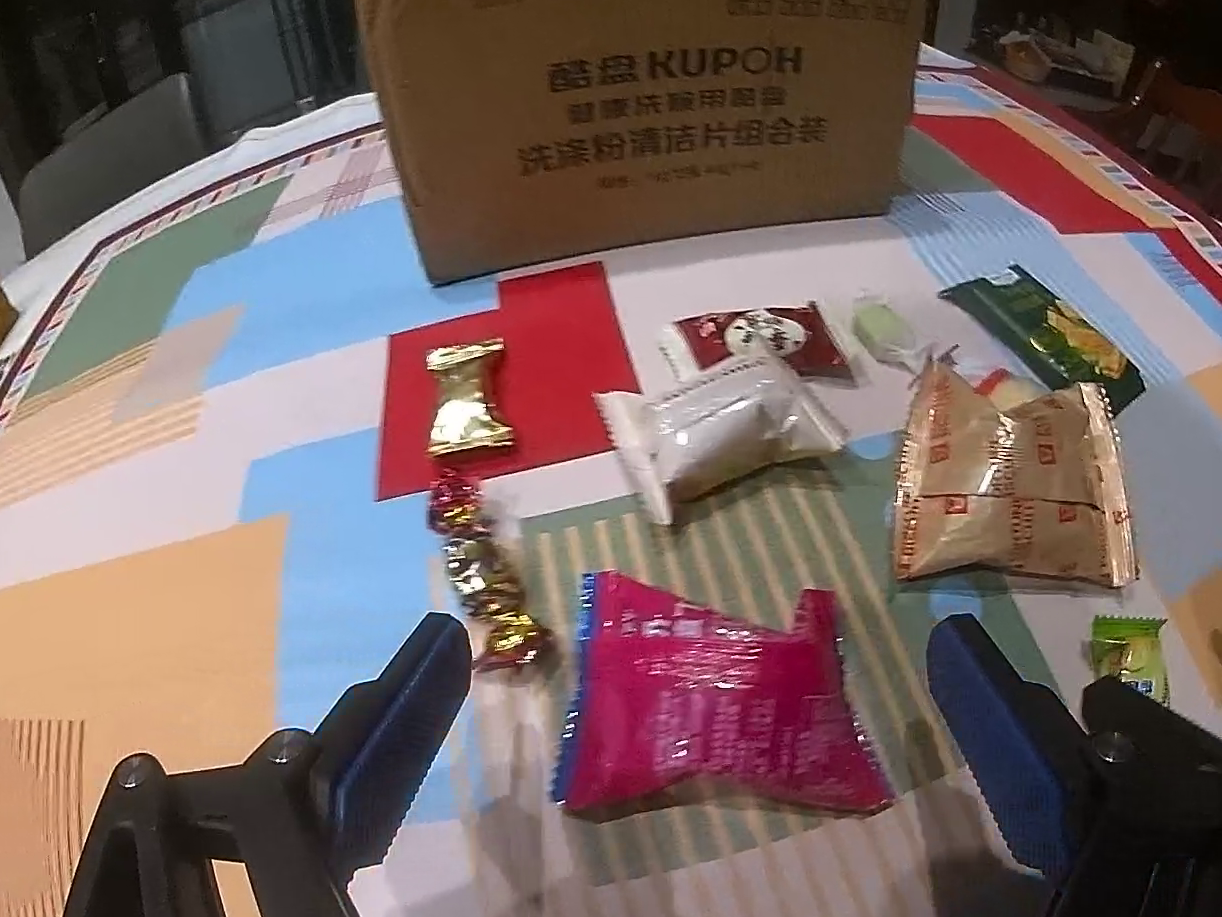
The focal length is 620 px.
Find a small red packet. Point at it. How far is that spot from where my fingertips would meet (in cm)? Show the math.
Where the fingertips would meet: at (697, 611), depth ≈ 13.1 cm
Small red packet: at (703, 342), depth ≈ 21.1 cm
Forward = object depth - fingertip depth = 21.1 - 13.1 = 8.0 cm
Right of the fingertips ≈ 0.2 cm
Down from the fingertips ≈ -7.2 cm
Straight-line distance = sqrt(forward^2 + right^2 + down^2) = sqrt(8.0^2 + 0.2^2 + (-7.2)^2) = 10.8 cm
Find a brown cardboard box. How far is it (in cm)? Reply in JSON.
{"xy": [581, 84], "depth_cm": 20.1}
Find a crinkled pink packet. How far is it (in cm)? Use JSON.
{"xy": [686, 689], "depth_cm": 12.3}
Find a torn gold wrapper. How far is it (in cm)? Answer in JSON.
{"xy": [464, 369], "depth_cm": 20.9}
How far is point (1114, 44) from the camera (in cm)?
168.7
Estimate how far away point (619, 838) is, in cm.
12.3
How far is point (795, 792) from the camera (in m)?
0.117
